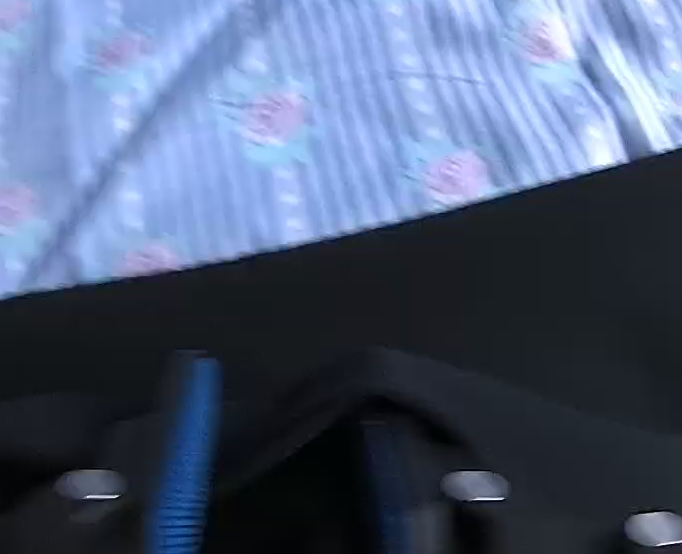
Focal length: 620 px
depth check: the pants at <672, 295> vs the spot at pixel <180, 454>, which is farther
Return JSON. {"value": "pants at <672, 295>"}
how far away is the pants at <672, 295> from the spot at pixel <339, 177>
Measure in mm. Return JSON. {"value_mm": 112}
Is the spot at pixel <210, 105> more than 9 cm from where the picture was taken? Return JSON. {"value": true}
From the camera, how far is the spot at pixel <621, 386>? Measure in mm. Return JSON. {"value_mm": 167}
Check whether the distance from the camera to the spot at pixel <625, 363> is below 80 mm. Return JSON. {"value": false}
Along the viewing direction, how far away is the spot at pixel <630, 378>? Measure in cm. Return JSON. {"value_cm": 16.8}
